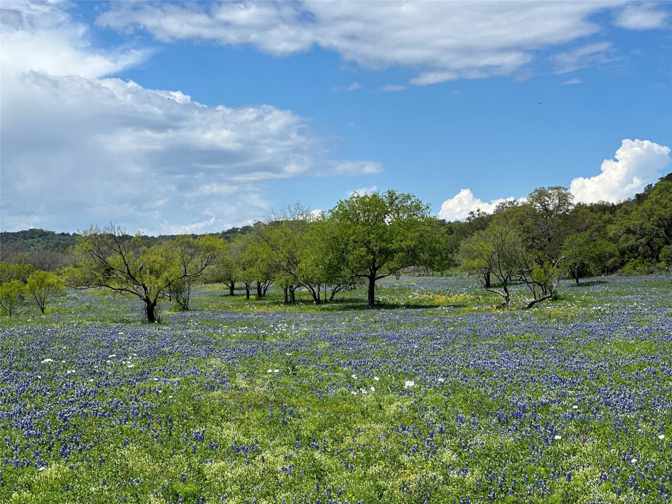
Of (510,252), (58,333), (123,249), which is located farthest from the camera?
(510,252)

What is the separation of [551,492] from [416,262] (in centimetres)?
3068

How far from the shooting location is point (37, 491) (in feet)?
23.6

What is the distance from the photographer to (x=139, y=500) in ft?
23.2

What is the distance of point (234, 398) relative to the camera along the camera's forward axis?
1102 centimetres

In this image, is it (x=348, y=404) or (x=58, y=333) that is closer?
(x=348, y=404)

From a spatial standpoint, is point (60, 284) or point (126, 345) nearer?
point (126, 345)

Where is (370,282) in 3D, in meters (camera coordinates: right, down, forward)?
(3.05, 2.70, 38.69)

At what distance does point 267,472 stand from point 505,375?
7.48 meters

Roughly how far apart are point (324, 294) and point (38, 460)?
50.4 metres

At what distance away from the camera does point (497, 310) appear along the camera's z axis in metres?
29.6

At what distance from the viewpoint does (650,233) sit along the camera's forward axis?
6550 centimetres

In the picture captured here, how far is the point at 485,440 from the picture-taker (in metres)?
8.48

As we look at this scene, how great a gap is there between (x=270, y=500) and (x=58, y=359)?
10.0m

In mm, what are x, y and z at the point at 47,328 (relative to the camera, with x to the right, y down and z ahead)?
(-13057, 3463, 19641)

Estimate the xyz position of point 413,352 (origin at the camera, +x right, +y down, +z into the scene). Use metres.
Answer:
(2.79, 3.62, 15.70)

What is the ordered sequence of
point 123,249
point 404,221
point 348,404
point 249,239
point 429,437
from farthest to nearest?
point 249,239
point 404,221
point 123,249
point 348,404
point 429,437

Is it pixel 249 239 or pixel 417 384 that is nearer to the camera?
pixel 417 384

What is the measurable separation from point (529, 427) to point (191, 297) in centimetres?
6366

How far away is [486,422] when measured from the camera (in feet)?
30.5

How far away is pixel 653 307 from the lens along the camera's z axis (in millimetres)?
25219

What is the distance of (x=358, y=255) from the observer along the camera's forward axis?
1449 inches

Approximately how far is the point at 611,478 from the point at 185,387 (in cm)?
962
